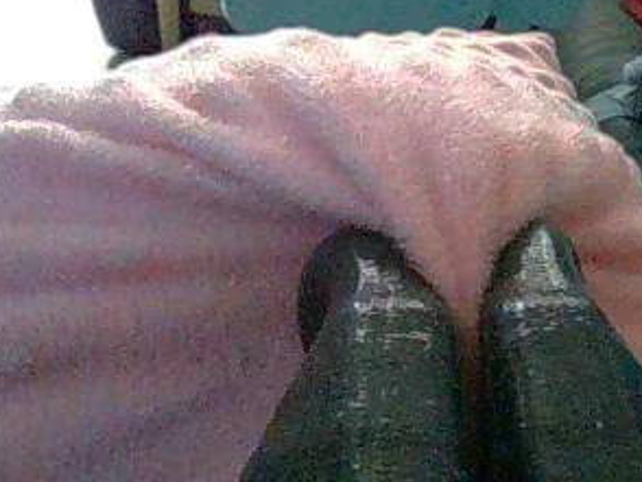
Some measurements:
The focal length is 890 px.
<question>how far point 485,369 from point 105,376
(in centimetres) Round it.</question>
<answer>Around 5 centimetres, point to point.</answer>
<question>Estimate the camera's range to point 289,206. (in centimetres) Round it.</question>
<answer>Around 10 centimetres.</answer>
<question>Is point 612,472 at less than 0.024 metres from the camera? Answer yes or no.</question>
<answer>No.</answer>
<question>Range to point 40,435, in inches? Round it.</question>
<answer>The depth is 4 inches.</answer>
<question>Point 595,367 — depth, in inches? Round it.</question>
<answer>It's 3 inches away.</answer>
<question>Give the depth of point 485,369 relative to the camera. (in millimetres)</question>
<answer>Roughly 74 millimetres.</answer>
